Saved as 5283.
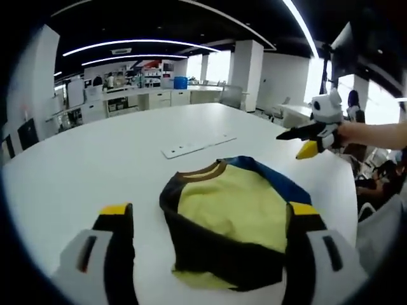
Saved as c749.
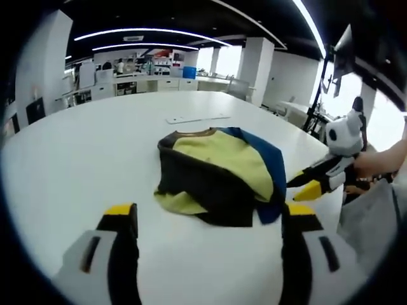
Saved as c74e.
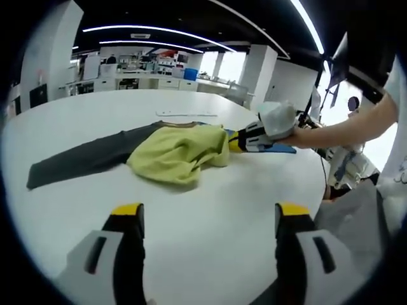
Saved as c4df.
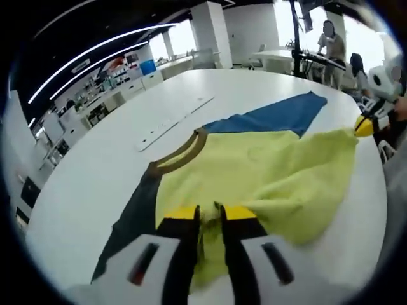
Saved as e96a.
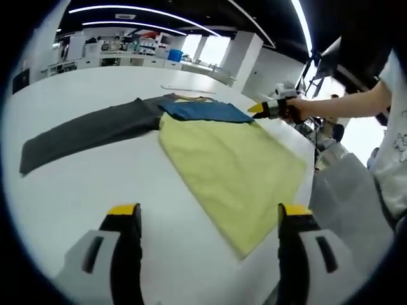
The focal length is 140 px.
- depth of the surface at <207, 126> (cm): 31
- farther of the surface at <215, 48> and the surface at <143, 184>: surface at <215, 48>
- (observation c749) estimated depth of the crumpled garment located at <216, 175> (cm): 20
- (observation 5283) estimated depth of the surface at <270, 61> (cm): 405
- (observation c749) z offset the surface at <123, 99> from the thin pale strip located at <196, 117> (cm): 12
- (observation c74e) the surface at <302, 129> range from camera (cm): 26
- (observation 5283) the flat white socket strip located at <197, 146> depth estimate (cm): 45
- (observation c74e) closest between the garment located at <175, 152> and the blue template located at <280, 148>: garment
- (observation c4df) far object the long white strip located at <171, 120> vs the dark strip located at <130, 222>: long white strip
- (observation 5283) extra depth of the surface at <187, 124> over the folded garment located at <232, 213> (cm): 40
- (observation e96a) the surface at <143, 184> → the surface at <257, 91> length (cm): 549
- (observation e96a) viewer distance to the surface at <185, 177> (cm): 18
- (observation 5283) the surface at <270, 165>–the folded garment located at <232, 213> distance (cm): 23
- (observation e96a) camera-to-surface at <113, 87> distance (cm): 33
